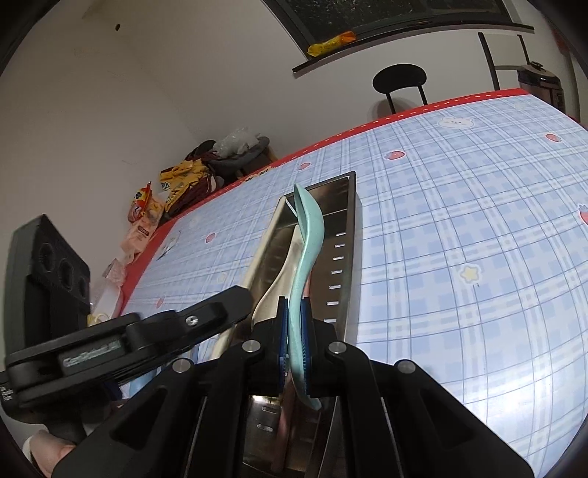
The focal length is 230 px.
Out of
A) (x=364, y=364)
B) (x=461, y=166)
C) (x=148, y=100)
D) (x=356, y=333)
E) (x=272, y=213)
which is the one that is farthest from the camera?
(x=148, y=100)

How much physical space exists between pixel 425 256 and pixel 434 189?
8.7 centimetres

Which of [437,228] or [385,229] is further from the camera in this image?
[385,229]

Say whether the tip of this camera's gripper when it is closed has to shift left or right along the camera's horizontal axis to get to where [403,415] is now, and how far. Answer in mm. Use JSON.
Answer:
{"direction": "right", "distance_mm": 33}

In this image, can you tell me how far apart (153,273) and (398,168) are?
1.851ft

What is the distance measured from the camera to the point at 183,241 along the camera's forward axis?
508 mm

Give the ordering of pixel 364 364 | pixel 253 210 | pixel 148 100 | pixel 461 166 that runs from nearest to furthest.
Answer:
1. pixel 364 364
2. pixel 461 166
3. pixel 253 210
4. pixel 148 100

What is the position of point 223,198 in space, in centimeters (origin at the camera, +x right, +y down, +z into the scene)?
(-17.3, -11.7, 54.3)

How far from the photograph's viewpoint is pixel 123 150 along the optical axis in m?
0.810

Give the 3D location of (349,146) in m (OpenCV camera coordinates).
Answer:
(0.101, -0.175, 0.367)

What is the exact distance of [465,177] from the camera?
18.0 centimetres

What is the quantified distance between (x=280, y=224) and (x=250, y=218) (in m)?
0.144

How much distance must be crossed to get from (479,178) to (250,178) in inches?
18.95

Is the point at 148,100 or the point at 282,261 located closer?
the point at 282,261

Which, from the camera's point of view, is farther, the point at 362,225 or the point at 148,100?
the point at 148,100

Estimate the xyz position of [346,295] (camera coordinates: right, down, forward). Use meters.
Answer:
(0.032, 0.030, 0.132)

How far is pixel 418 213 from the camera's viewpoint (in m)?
0.190

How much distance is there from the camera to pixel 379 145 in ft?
1.040

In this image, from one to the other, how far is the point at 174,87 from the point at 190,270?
4.211 ft

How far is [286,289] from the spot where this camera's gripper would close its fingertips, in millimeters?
70

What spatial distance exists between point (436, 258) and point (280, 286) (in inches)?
5.32

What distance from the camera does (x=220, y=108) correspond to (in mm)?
1075

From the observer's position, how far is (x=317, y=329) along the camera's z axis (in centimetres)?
9.2

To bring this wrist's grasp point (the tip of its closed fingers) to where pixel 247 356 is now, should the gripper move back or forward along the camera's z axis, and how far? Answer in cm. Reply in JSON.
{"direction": "back", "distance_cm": 5.6}

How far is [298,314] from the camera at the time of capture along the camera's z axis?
107 millimetres

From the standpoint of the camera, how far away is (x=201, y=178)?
899 mm

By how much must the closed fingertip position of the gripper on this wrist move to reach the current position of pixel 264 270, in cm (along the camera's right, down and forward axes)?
(-2.6, -1.3, 7.6)
